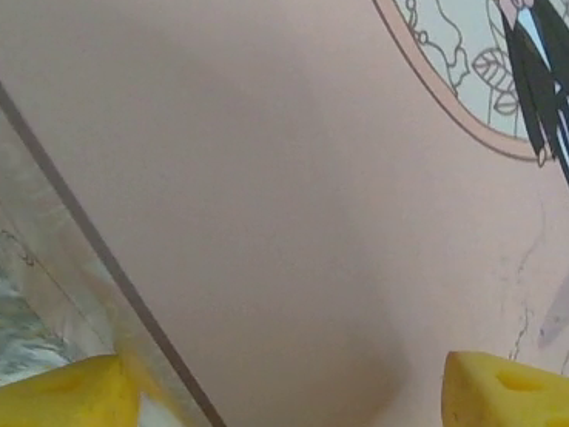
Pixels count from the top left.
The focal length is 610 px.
The camera sees point 540,412 at a depth of 7.2 cm.
Seen from the camera, point 352,255 lies at a depth of 8.8 cm.
The range from the camera to the tin near 244,97 is 7.6 cm.
The distance between the camera and point 472,295 comes out to 10.6 cm.
